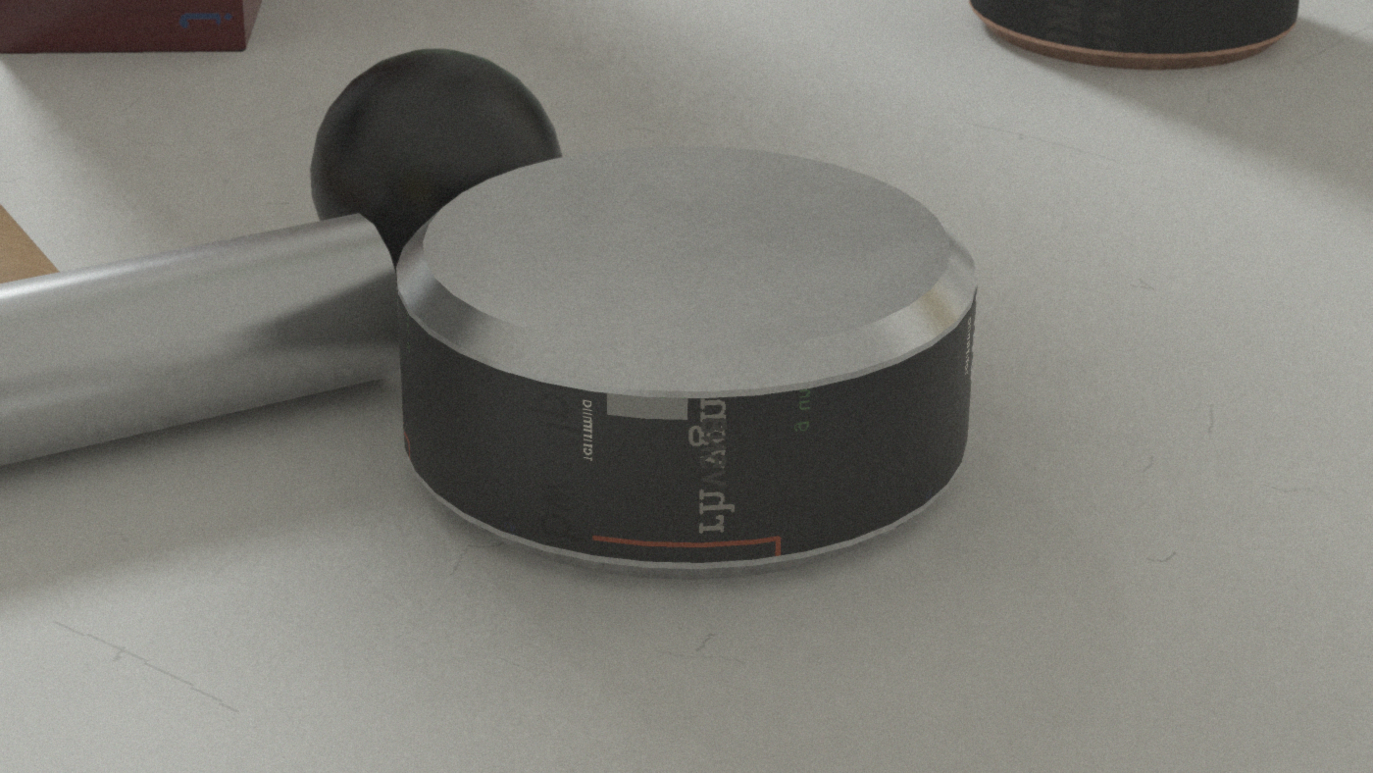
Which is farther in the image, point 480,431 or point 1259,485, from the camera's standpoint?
point 1259,485

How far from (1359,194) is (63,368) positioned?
250 mm

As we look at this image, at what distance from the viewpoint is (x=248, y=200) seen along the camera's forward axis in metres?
0.473

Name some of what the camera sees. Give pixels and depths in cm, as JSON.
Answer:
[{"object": "can", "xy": [686, 359], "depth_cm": 33.2}]

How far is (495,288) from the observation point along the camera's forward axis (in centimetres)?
35.0

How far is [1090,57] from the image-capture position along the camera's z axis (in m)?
0.544

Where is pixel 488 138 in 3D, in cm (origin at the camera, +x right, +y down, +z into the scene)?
(-3.2, -4.0, 40.8)

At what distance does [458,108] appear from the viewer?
0.408 m

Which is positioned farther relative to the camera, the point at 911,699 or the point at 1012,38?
the point at 1012,38

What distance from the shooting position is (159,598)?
1.123ft

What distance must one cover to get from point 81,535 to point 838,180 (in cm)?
12.6

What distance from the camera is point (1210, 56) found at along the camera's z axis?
0.541 m

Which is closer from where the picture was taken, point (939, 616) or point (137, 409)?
point (939, 616)

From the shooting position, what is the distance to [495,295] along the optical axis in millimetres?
348

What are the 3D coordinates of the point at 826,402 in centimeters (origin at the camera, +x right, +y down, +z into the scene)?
(1.9, 0.2, 33.6)

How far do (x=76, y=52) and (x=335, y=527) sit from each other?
0.226 meters

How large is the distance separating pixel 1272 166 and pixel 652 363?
20.5 cm

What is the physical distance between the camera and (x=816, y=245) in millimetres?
365
